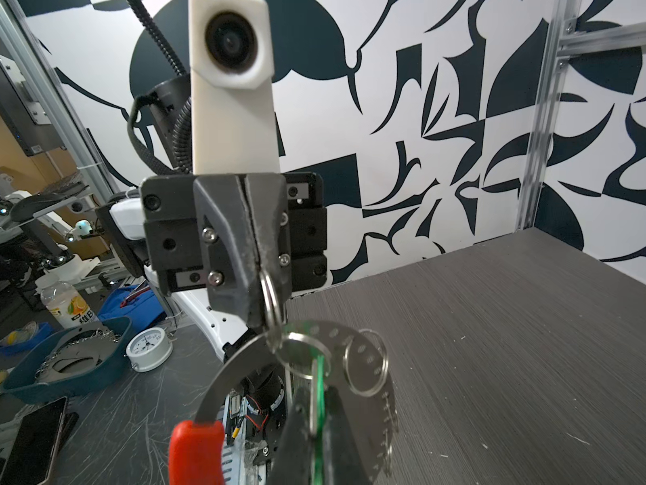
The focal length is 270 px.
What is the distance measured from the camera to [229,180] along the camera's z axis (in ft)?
0.426

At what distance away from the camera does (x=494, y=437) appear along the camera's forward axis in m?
0.384

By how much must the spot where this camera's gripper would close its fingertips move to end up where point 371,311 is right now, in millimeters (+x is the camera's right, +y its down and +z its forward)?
(113, 98, 530)

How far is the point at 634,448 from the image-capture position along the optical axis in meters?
0.351

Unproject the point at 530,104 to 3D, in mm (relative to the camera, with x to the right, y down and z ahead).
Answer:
(506, -317, 683)

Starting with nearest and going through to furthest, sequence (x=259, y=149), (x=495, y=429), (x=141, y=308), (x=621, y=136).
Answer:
(x=259, y=149), (x=495, y=429), (x=621, y=136), (x=141, y=308)

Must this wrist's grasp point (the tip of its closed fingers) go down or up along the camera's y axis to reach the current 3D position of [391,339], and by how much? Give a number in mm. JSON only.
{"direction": "down", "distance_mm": 132}

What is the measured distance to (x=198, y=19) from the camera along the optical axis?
10.9 cm

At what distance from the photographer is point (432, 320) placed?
0.572 m

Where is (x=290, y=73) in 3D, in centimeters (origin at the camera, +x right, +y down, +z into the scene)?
(-6.8, -32.2, 55.6)

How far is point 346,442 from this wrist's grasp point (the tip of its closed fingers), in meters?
0.028

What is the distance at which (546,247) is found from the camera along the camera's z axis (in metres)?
0.692

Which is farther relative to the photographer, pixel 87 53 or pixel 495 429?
pixel 87 53

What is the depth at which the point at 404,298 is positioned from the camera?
0.636 metres

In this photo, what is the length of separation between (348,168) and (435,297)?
0.348m

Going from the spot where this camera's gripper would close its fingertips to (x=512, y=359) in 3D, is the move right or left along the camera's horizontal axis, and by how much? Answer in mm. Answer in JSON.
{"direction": "right", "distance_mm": 327}

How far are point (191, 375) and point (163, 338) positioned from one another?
0.117m

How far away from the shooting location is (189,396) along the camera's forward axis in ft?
1.706

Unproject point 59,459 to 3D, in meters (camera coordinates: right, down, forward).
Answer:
(-0.466, 0.360, 0.461)

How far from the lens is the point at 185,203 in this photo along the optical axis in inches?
5.31

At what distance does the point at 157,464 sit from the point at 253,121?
54.2 centimetres

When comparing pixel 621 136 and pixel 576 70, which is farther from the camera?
pixel 576 70

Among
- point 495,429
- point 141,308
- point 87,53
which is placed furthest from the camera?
point 141,308

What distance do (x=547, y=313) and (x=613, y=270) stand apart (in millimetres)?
209

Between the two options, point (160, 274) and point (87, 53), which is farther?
point (87, 53)

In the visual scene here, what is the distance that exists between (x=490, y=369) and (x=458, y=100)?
1.782ft

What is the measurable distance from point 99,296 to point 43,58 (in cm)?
72.8
